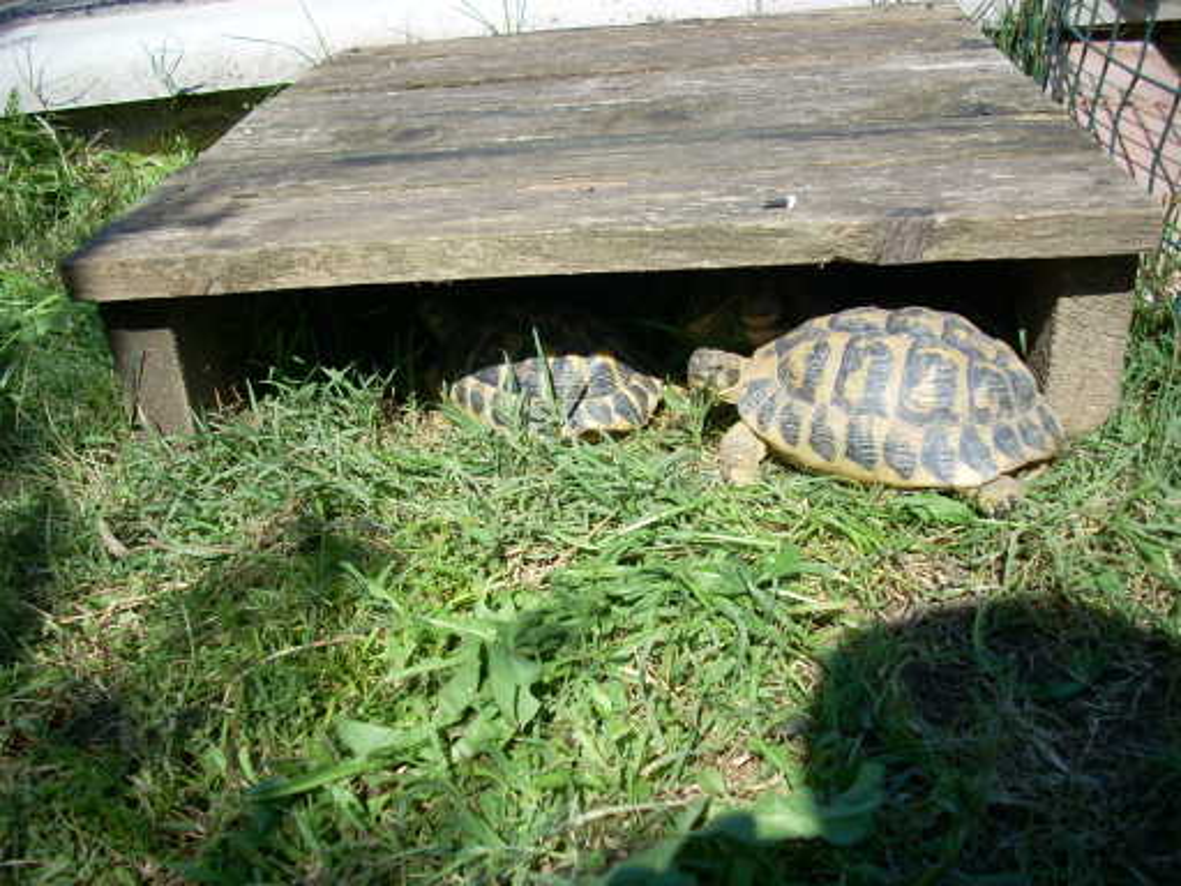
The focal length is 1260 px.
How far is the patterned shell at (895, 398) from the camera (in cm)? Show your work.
Edge pixels: (732, 404), (1057, 419)
True size ≈ 19.1 cm
Size in pixels = √((1057 - 732)² + (419 - 404)²) = 325 px
Distance from the camera = focal length · true size / size in pixels = 1260 · 19.1 / 325 = 74.0 cm
